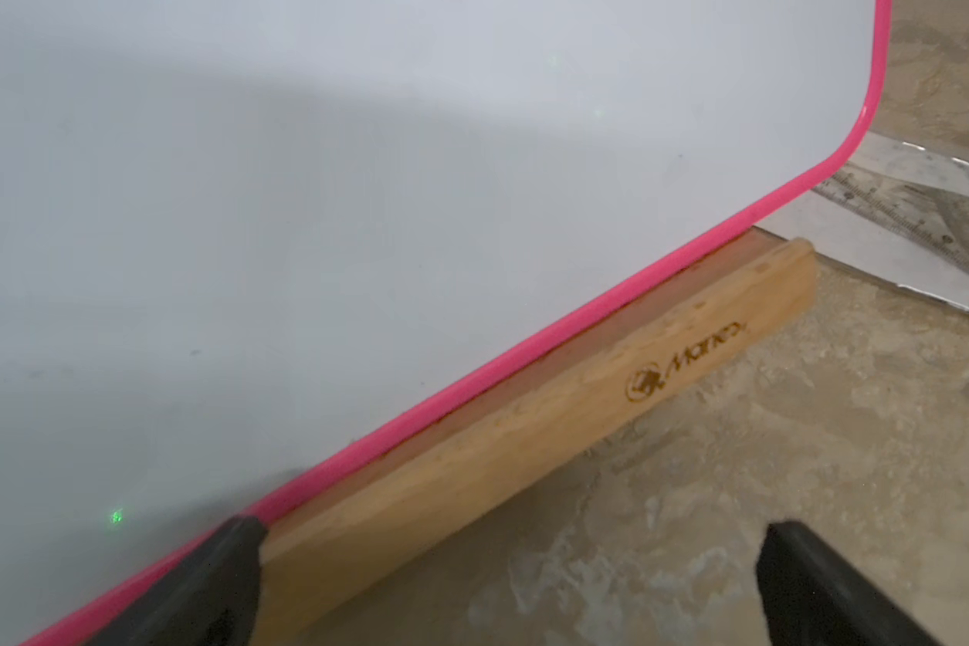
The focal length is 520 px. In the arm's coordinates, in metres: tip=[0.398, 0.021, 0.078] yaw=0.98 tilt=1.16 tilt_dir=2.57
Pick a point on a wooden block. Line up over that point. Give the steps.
Wooden block: at (628, 363)
Going straight down, the gripper lands at: (532, 599)
Error right in the image ≈ 0.025 m
Error up in the image ≈ 0.035 m
Image right, in the arm's axes = (cos(yaw), sin(yaw)) = (cos(0.98), sin(0.98)) = (0.557, 0.830)
Image up, in the arm's axes = (-sin(yaw), cos(yaw)) = (-0.830, 0.557)
Move = error right × image right + error up × image up = 0.025 × (0.557, 0.830) + 0.035 × (-0.830, 0.557) = (-0.015, 0.040) m
Goal = tip + move = (0.398, 0.021) + (-0.015, 0.040) = (0.383, 0.061) m
Length of the move = √((-0.015)² + 0.040²) = 0.043 m
Lined up before moving (within 0.02 m)? 0.043 ≥ 0.02, so no
